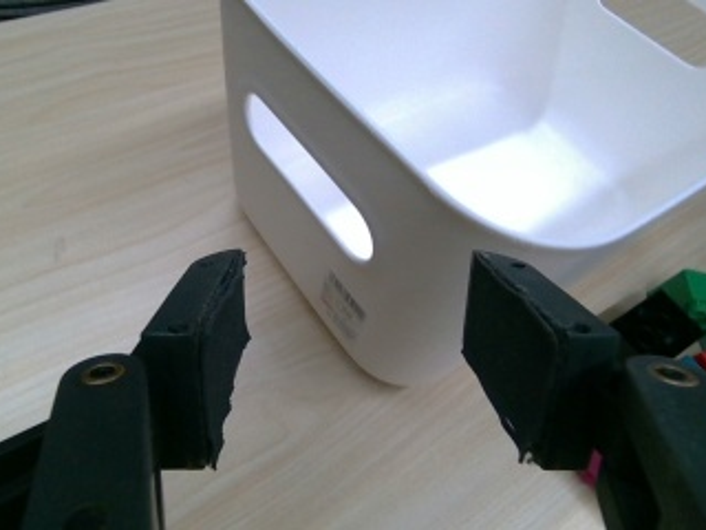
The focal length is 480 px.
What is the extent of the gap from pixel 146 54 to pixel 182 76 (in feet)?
0.12

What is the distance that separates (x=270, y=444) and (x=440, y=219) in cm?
14.4

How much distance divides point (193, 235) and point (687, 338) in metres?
0.28

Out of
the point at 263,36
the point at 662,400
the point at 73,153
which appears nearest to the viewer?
the point at 662,400

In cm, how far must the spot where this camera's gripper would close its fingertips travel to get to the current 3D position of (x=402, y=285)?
6.4

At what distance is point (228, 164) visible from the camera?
30.5 centimetres

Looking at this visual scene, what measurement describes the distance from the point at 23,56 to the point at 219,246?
0.22 metres

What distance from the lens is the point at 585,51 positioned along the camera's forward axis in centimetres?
34.5

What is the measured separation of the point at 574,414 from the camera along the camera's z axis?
77 mm

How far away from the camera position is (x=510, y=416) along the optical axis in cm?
8.9

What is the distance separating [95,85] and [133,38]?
0.191ft

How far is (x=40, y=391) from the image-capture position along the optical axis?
0.21 meters

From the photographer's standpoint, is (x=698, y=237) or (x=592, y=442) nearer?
(x=592, y=442)

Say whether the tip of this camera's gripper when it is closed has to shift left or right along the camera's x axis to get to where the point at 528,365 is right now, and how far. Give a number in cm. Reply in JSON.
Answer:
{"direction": "right", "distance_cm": 2.8}

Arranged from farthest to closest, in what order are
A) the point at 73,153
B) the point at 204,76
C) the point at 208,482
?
the point at 204,76 > the point at 73,153 > the point at 208,482

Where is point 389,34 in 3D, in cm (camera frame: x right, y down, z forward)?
(2.1, -13.6, 28.3)

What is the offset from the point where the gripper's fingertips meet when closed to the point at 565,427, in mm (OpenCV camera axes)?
(33, 18, -36)

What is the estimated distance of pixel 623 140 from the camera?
34.8 centimetres

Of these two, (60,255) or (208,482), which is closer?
(208,482)

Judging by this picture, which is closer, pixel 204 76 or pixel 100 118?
pixel 100 118

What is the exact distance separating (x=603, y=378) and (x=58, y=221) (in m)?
0.28

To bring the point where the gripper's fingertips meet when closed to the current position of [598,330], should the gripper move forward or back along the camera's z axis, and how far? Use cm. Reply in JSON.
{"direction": "back", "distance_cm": 3.9}

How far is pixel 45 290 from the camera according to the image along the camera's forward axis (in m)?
0.24

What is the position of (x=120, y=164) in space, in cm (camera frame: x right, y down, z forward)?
(-14.7, -6.3, 29.0)

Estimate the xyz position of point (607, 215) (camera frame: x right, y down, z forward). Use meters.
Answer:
(0.172, -0.034, 0.338)

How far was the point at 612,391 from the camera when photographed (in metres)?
0.07

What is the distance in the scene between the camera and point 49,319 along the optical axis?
233mm
